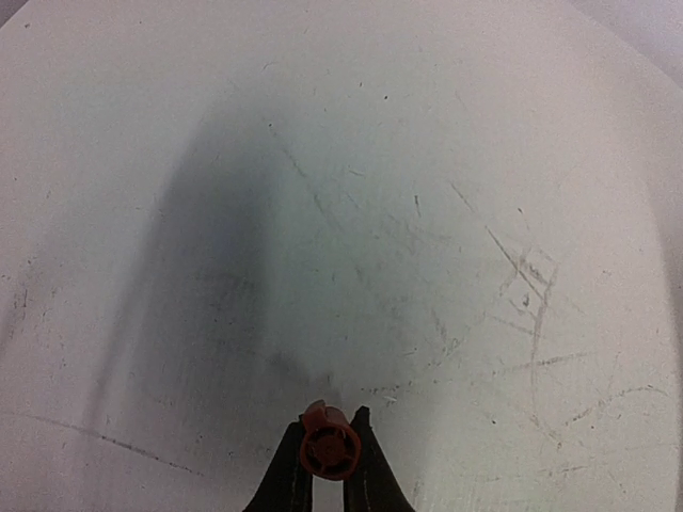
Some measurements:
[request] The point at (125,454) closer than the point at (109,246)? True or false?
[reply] True
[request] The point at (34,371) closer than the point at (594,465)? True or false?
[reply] True
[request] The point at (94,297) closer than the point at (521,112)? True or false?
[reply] True
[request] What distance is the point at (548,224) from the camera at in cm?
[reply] 15.5
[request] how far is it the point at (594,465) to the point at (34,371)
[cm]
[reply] 23.5
